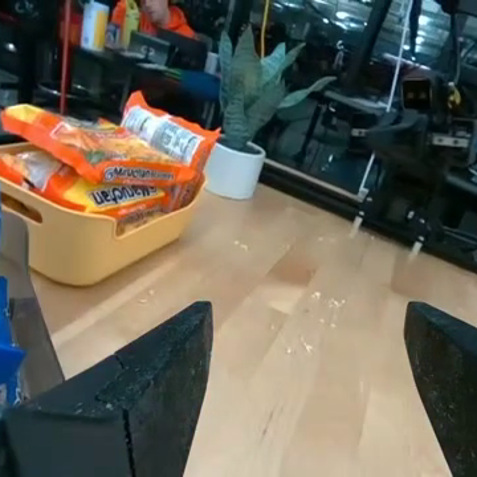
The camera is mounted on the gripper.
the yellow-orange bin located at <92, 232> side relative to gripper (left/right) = Left
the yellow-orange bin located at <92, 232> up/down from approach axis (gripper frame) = 0.052 m down
